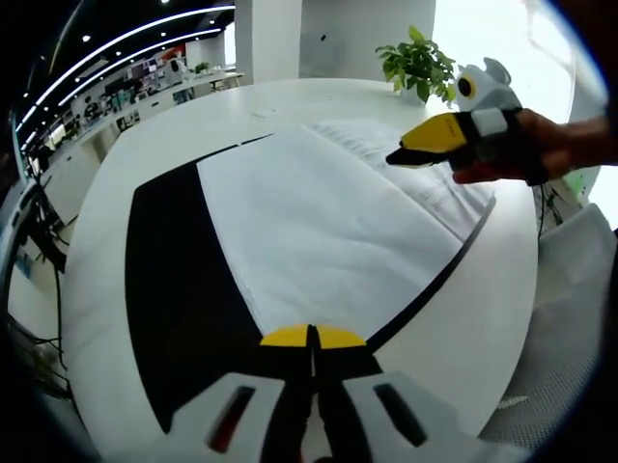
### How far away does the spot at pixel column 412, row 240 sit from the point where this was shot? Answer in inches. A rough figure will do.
I'd say 6 inches.

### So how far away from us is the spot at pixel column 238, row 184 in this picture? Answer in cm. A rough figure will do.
22 centimeters or so.

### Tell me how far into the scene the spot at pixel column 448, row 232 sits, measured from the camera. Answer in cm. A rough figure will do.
The depth is 17 centimeters.

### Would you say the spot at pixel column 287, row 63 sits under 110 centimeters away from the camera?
no

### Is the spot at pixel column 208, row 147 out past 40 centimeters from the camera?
no

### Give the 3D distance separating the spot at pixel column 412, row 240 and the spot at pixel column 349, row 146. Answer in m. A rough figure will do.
Approximately 0.17 meters.

